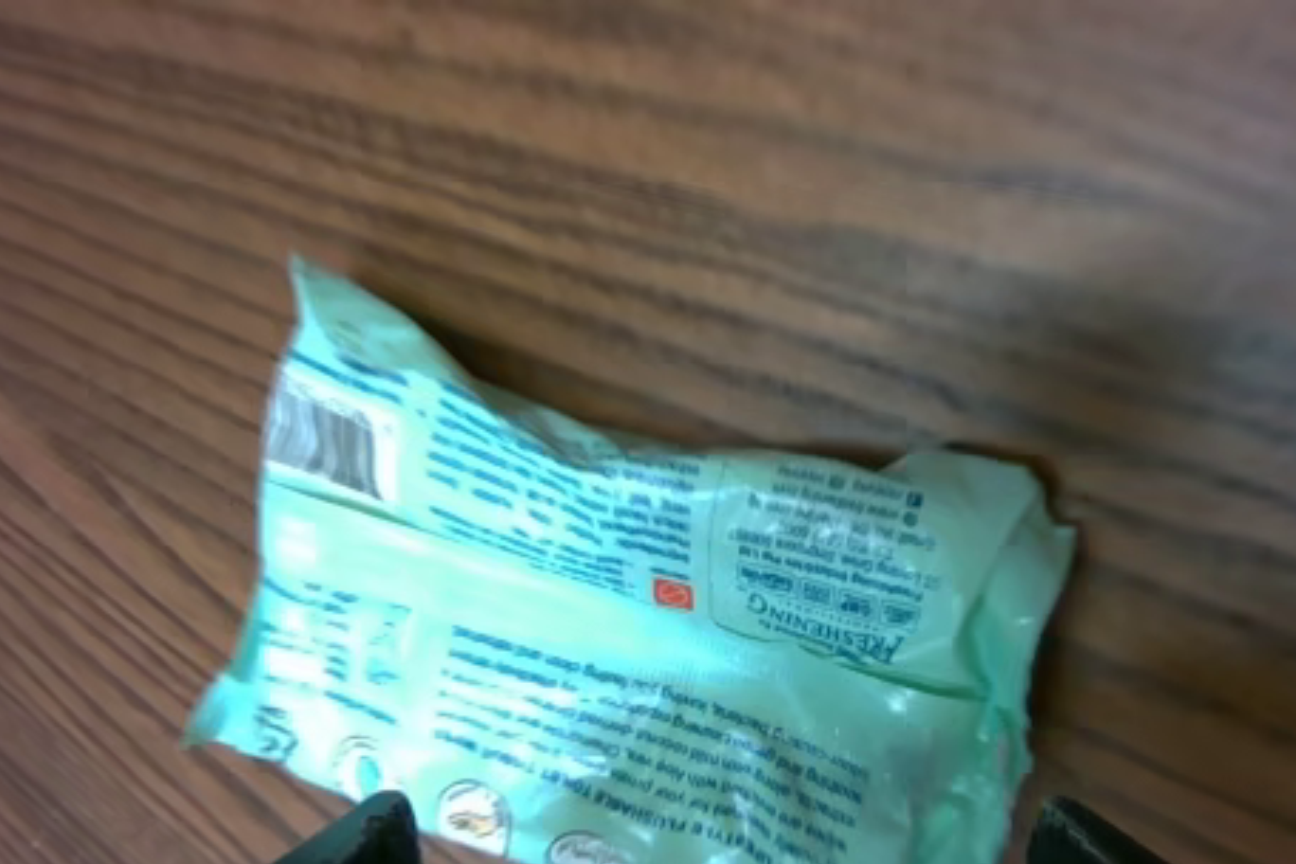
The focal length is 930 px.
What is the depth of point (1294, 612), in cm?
11.3
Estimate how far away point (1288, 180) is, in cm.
11.0
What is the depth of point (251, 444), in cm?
17.1
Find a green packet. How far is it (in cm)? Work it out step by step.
Location: (663, 652)
Edges: (263, 555), (1023, 772)
Span in the image = √((1023 - 263)² + (772 - 555)²) = 790 px
True span ≈ 10.9 cm
Distance = focal length × true span / span in the image = 930 × 10.9 / 790 = 12.8 cm
